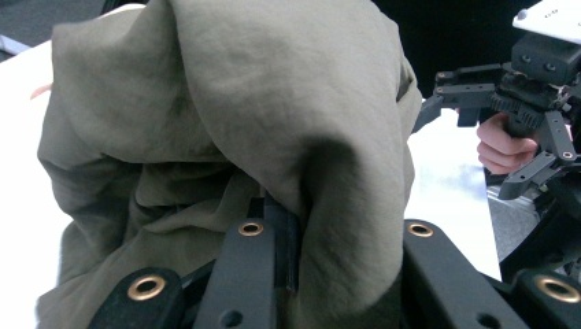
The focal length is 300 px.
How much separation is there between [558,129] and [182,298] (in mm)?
280

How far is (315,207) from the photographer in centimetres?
7.1

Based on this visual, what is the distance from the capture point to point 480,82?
279 mm

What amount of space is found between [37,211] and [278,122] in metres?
0.278

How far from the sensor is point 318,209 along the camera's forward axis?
0.070 meters

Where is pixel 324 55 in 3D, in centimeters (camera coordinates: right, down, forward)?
(0.8, -2.6, 7.0)

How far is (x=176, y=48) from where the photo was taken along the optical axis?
8.3 cm

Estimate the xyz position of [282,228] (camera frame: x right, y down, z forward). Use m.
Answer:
(-0.002, 0.017, 0.082)

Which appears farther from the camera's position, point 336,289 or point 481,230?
point 481,230

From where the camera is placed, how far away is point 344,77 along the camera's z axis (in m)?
0.070

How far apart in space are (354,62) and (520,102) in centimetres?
25.8

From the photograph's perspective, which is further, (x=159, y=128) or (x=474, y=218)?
(x=474, y=218)

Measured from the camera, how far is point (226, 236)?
0.073m

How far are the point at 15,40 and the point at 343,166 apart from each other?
1963mm

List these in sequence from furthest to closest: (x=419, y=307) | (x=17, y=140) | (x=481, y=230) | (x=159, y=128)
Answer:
(x=481, y=230) > (x=17, y=140) > (x=159, y=128) > (x=419, y=307)

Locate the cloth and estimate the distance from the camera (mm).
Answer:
(226, 124), 72 mm

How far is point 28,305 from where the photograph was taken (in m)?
0.205

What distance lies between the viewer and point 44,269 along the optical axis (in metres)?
0.221
